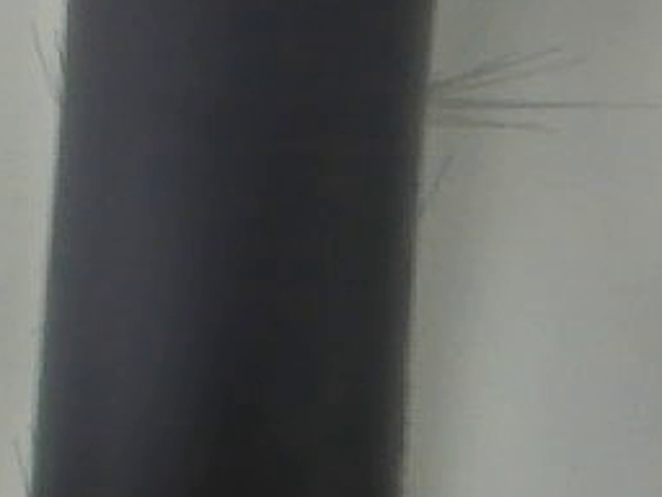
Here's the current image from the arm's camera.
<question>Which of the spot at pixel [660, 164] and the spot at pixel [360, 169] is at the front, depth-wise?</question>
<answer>The spot at pixel [360, 169]</answer>
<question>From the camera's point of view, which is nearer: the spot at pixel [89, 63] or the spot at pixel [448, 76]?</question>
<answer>The spot at pixel [89, 63]</answer>
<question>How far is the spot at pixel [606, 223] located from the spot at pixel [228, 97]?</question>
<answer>Approximately 6.3 inches</answer>
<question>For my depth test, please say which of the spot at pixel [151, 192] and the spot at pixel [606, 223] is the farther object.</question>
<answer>The spot at pixel [606, 223]</answer>
